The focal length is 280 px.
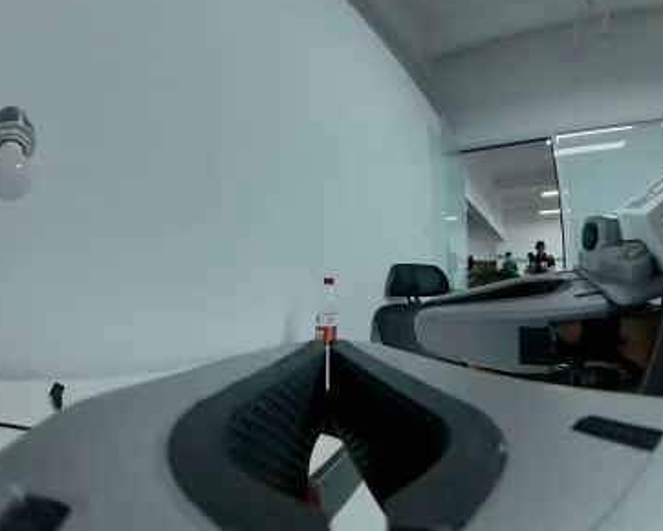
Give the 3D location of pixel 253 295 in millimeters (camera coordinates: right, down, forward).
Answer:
(-215, 88, 763)

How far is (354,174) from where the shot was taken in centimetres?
111.3

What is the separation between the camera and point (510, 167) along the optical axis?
260.3 centimetres

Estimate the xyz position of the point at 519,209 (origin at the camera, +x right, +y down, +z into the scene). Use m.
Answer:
(2.536, -0.659, 3.275)

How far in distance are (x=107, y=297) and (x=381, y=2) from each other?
252.5 cm

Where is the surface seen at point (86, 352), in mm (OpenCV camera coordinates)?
(-476, 195, 446)

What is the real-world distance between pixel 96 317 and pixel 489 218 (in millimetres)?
4109

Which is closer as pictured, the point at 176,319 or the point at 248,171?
the point at 176,319

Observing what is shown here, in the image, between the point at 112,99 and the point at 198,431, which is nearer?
the point at 198,431

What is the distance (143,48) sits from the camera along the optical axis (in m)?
0.434

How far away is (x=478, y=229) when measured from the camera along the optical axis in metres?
3.614

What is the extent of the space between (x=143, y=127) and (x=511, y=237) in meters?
4.075

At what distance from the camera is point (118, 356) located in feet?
1.628

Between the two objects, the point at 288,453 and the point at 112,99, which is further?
the point at 112,99

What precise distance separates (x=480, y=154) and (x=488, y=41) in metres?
1.261

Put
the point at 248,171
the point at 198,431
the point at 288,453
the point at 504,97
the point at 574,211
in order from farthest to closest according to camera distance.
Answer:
the point at 504,97, the point at 574,211, the point at 248,171, the point at 288,453, the point at 198,431

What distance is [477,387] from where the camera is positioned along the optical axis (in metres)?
0.071

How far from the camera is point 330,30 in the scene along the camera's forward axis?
94.0 cm

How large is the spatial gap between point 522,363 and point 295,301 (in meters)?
0.814

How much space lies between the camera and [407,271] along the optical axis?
1441mm

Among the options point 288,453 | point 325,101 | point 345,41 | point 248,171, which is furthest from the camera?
point 345,41

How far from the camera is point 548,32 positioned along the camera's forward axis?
1727mm

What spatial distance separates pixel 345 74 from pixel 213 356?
3.915 feet
